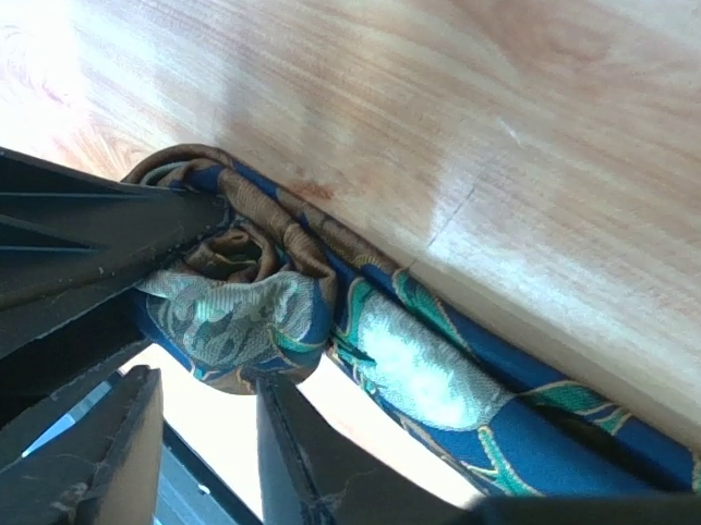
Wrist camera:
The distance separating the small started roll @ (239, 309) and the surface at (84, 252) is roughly 1.6 in.
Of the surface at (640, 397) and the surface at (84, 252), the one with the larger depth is the surface at (84, 252).
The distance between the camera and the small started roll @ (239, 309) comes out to 6.3 in.
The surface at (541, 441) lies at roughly 5.7 in from the camera.
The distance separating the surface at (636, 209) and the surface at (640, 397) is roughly 1.5 in.
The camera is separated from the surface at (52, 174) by 6.7 in.
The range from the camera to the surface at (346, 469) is 3.5 in.
